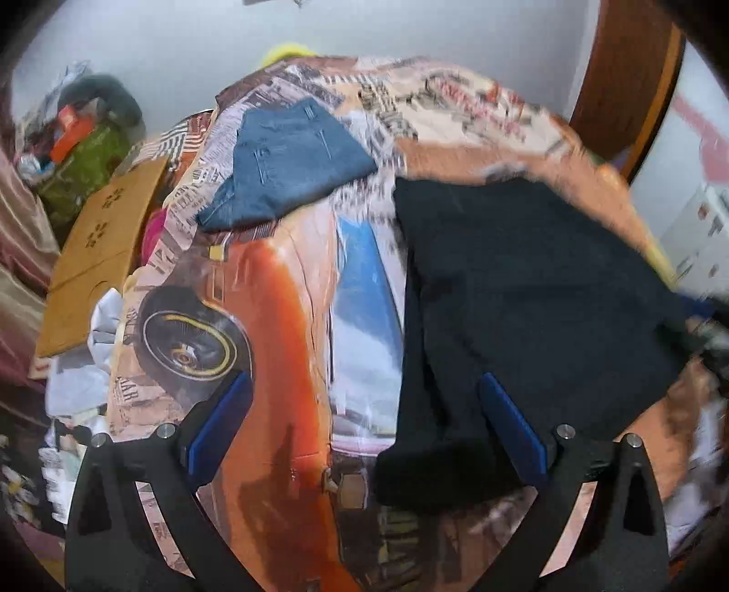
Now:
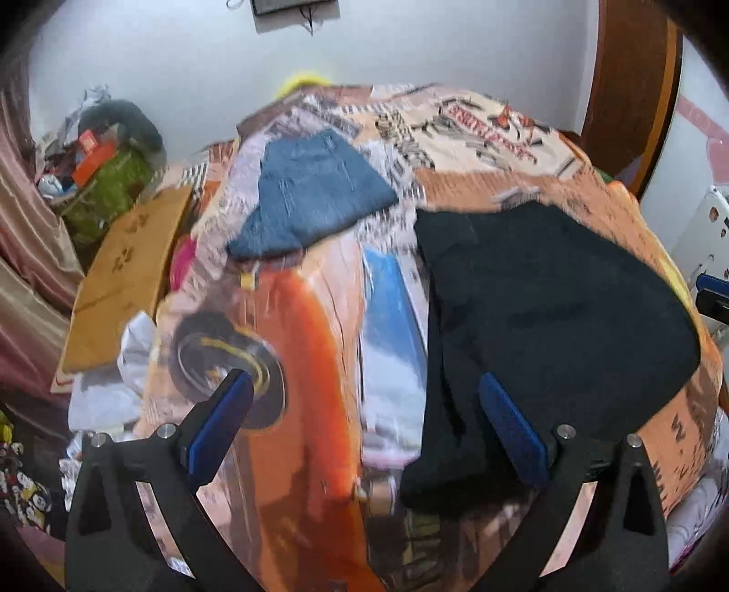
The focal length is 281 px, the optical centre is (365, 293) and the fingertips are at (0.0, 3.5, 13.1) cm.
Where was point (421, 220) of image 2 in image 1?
[401, 189]
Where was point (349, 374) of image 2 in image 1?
[318, 352]
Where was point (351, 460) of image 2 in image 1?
[320, 447]
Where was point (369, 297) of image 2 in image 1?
[342, 269]
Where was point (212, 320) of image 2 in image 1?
[179, 294]
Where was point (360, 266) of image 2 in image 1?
[333, 236]
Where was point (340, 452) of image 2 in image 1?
[309, 438]
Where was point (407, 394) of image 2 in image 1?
[381, 375]
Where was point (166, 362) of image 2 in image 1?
[131, 339]
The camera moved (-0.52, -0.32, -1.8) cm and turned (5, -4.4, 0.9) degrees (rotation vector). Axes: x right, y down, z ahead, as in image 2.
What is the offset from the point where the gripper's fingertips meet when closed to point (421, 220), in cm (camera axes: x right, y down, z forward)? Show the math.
Same point in image 1: (401, 189)
Lens distortion: small
With the camera's turn undone = (401, 189) rotated by (-5, 4.4, -0.9) degrees = (420, 214)
Parallax in y = 214 − 220 = -6 px, too small to triangulate
Depth ≈ 23.7 cm
Right of the camera ≈ 4.9 cm
Down from the camera ≈ -6.4 cm
From the fingertips = (right, down, depth) − fingertips = (4.9, -6.4, 23.7) − (0.0, 3.5, 13.1) = (4.9, -9.9, 10.6) cm
Would closing now pinch that exact spot? no
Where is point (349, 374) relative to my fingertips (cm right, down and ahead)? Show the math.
Same point in image 1: (318, 352)
Lens distortion: small
With the camera's turn undone = (318, 352) rotated by (-5, 4.4, -0.9) degrees = (340, 378)
Parallax in x = 340 − 349 = -9 px, too small to triangulate
Depth ≈ 21.3 cm
Right of the camera ≈ -1.3 cm
Down from the camera ≈ 6.3 cm
From the fingertips = (right, down, depth) − fingertips = (-1.3, 6.3, 21.3) − (0.0, 3.5, 13.1) = (-1.3, 2.8, 8.2) cm
Would closing now pinch that exact spot? no
